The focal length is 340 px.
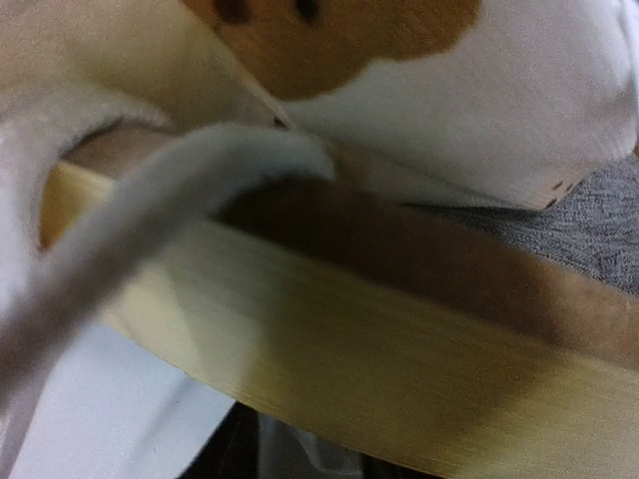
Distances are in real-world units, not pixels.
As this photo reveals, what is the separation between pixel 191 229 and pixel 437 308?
0.132 feet

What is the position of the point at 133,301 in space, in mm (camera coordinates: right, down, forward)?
(-38, 13, 65)

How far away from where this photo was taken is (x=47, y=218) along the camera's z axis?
0.202ft

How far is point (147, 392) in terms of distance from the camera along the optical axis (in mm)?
101

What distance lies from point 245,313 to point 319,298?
0.01m

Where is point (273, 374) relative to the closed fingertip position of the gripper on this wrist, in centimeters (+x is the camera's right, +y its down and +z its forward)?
(-0.7, -2.7, -3.4)

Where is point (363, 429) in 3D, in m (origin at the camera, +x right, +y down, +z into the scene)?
(0.010, 0.036, 0.057)

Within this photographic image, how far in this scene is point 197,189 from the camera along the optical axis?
5.7cm

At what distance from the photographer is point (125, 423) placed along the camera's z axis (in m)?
0.10

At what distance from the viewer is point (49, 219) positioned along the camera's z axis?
6.2cm

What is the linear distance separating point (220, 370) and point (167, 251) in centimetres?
2.6

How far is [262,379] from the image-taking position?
0.06 meters

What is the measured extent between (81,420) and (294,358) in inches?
3.69

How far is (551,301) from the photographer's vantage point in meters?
0.05

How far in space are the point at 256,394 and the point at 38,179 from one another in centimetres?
6.9

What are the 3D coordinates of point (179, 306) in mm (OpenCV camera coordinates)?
(-25, 13, 61)

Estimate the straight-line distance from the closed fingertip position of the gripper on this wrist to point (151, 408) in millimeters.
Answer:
57

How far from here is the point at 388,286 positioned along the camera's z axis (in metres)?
0.05

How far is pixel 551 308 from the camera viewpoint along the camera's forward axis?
4.5 cm

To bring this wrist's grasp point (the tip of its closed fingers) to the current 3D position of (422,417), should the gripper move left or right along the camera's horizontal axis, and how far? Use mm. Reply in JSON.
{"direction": "right", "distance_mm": 20}

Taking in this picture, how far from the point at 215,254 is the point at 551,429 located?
6.7 cm
